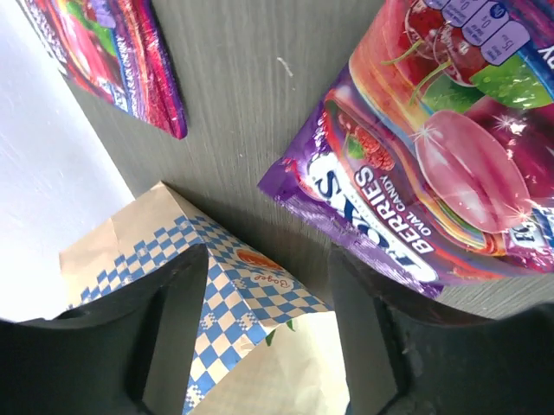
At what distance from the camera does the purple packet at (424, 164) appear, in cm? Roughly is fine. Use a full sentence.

The estimated depth of the purple packet at (424, 164) from the camera is 14 cm.

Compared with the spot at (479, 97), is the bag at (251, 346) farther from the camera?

Yes

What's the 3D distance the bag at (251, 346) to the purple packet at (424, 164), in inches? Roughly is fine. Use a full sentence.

A straight line from the bag at (251, 346) to the purple packet at (424, 164) would be 6 in long.

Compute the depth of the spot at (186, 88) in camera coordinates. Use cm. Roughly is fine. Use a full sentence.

Along the camera's viewing axis, the spot at (186, 88) is 25 cm out.

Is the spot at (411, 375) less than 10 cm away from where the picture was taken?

Yes

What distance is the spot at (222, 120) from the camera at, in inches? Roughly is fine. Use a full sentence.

The z-distance from the camera to the spot at (222, 120) is 10 in.

